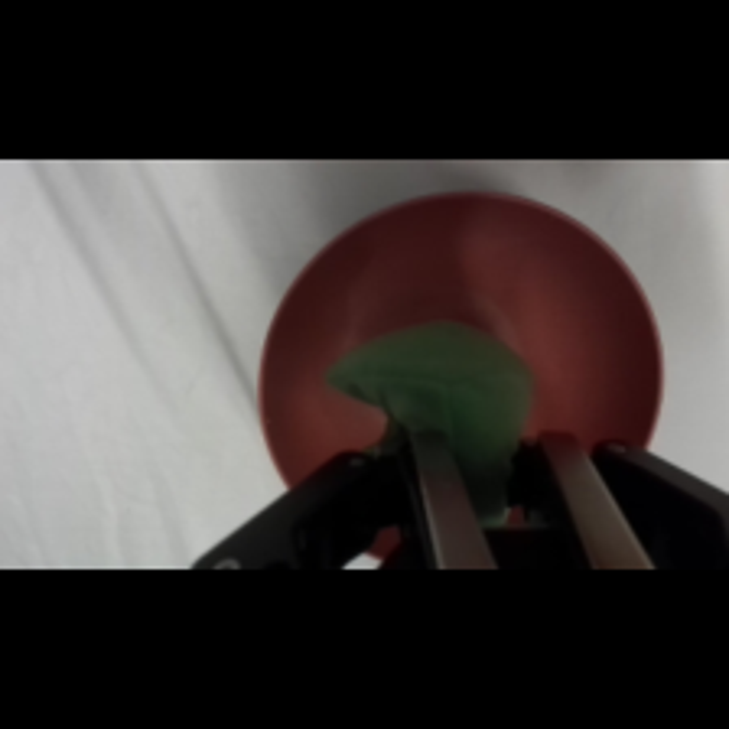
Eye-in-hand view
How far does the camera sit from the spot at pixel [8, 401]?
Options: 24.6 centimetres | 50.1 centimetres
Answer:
24.6 centimetres
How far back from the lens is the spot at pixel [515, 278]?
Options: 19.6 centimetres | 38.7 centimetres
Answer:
19.6 centimetres
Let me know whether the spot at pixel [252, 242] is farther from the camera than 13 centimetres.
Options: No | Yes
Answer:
Yes
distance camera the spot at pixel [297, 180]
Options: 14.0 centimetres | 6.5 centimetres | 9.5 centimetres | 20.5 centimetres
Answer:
20.5 centimetres
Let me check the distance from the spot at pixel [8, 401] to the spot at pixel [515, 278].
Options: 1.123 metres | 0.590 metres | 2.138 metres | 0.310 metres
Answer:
0.310 metres
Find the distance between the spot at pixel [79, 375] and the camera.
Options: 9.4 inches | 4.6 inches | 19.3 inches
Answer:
9.4 inches
